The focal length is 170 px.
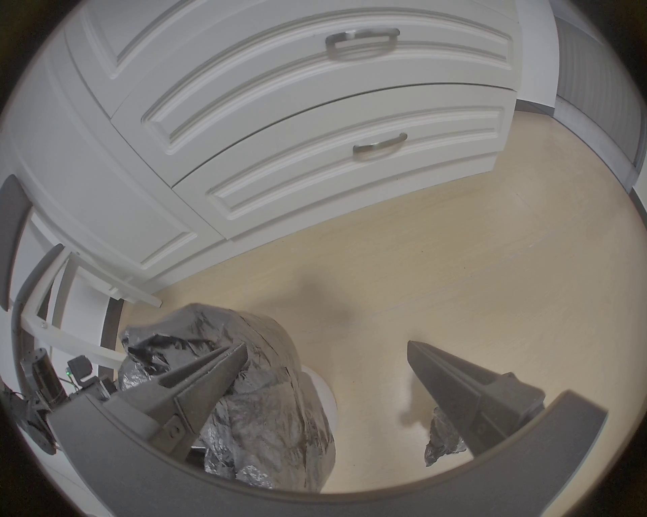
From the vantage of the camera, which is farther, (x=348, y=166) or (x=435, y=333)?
(x=348, y=166)

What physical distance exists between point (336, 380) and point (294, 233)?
1.162 ft

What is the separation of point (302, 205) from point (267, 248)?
16.4 cm

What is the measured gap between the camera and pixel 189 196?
0.28 m

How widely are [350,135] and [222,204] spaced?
286 millimetres

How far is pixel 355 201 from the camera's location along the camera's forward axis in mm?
407

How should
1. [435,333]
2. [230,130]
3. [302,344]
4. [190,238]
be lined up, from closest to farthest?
[230,130]
[435,333]
[302,344]
[190,238]

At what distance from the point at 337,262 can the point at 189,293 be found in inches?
19.28

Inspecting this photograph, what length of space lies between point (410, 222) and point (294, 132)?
0.999 feet

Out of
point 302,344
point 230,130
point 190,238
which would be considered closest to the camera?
point 230,130

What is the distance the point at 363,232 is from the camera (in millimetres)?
398

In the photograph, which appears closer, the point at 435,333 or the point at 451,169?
the point at 435,333

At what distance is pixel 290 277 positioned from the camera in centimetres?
39.7

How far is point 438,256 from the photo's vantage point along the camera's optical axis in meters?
0.32

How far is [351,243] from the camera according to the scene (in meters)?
0.39

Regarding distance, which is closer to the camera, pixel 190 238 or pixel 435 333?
pixel 435 333

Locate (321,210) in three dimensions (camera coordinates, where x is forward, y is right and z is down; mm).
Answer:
(411, -5, -116)

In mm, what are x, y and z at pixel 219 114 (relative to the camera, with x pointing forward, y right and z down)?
(189, -156, -216)

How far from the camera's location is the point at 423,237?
346 millimetres

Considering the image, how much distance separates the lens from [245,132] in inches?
8.82

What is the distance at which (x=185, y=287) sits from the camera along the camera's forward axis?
0.50m

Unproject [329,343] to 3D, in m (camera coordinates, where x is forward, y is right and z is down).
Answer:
(0.302, 0.010, 0.156)

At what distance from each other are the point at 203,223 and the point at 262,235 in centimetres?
14.9
